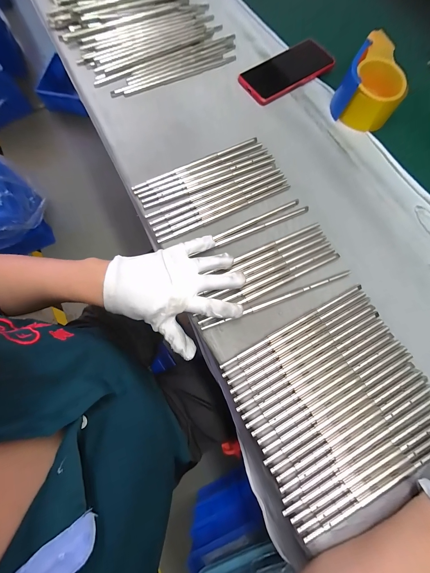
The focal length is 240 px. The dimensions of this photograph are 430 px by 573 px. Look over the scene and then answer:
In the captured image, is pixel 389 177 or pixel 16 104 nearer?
pixel 389 177

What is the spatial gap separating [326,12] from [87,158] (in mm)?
1316

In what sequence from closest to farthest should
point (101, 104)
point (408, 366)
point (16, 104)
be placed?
point (408, 366), point (101, 104), point (16, 104)

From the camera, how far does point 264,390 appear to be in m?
0.284

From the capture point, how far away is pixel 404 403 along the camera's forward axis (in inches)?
10.93

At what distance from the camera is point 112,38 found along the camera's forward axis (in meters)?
0.426

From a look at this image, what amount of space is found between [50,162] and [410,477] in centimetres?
187.5

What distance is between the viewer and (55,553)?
12.6 cm

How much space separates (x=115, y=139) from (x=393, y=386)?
20.81 inches

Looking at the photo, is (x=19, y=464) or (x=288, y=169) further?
(x=288, y=169)

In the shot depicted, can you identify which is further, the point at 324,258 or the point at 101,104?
the point at 101,104

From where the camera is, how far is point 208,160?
373 millimetres

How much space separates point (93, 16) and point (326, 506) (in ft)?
2.668

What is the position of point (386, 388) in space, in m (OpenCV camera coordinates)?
(0.203, 0.121, 0.284)

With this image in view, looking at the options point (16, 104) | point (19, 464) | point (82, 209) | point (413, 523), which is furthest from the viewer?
point (82, 209)

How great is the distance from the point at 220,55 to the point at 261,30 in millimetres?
97

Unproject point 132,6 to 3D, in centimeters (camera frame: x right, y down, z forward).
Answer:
(-15.2, -51.9, 44.3)

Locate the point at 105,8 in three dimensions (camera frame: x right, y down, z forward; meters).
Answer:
(-0.198, -0.506, 0.435)

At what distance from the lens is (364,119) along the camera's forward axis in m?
0.384

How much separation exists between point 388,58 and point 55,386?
1.974ft

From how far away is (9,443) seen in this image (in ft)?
0.518

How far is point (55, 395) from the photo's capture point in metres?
0.196

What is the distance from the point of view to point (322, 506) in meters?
0.252
